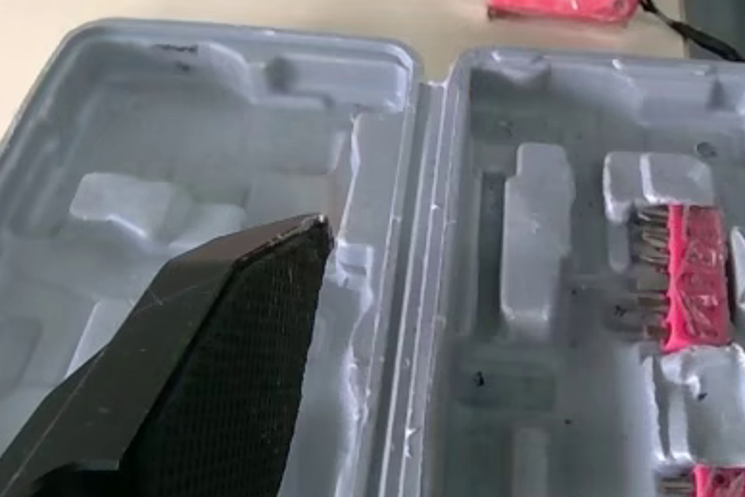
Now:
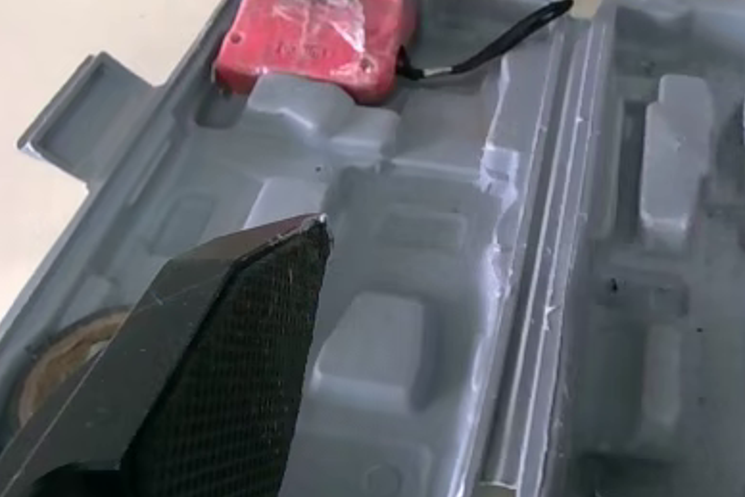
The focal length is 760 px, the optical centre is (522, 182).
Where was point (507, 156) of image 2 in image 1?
[362, 251]
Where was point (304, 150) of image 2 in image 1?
[139, 260]
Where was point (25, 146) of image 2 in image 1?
out of view
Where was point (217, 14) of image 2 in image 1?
[28, 103]
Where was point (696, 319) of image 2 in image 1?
[563, 411]
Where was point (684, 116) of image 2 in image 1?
[542, 192]
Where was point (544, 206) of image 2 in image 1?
[403, 308]
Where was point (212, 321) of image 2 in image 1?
on the gripper
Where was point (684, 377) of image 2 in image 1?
[554, 480]
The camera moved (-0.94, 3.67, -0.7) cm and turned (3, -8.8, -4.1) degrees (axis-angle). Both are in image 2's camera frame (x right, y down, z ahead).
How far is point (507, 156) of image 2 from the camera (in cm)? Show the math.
Match in image 1: (362, 251)
Lens distortion: small
With the camera's turn undone = (362, 251) rotated by (-3, 8.8, 4.1) degrees = (475, 282)
Parallax in y = 282 - 156 = 126 px
Pixels from centre = 282 - 182 = 100 px
Depth = (focal length * move down - pixels from centre * move ahead) / parallax = (760 * 3.67 - 100 * (-0.7)) / 126 = (2789.2 - (-70)) / 126 = 2859.2 / 126 = 22.7 cm
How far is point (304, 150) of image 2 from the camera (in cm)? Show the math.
Match in image 1: (139, 260)
Lens distortion: small
With the camera's turn undone = (139, 260) rotated by (-3, 8.8, 4.1) degrees = (269, 272)
Parallax in y = 272 - 150 = 122 px
Pixels from centre = 272 - 182 = 90 px
Depth = (focal length * move down - pixels from centre * move ahead) / parallax = (760 * 3.67 - 90 * (-0.7)) / 122 = (2789.2 - (-63)) / 122 = 2852.2 / 122 = 23.4 cm
